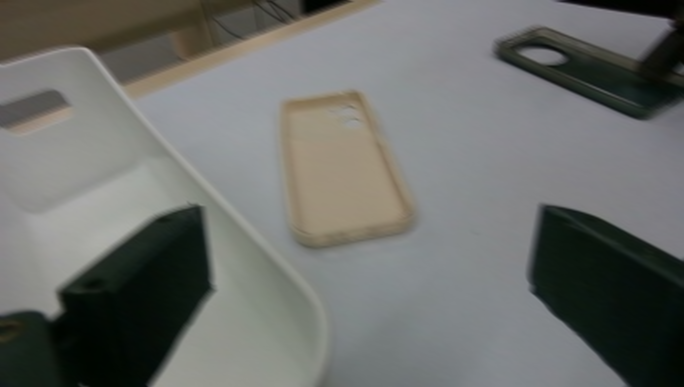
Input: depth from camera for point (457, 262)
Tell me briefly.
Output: Roughly 210 millimeters.
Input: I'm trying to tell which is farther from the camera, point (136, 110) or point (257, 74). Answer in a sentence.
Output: It's point (257, 74).
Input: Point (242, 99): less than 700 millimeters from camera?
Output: yes
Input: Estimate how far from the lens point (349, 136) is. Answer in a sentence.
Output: It's about 302 millimeters away.
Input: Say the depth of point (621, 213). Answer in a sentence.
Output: It's about 229 millimeters away.
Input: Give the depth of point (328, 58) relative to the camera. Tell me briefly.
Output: Close to 418 millimeters.
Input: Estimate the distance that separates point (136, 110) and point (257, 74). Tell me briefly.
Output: Somewhere around 245 millimeters.
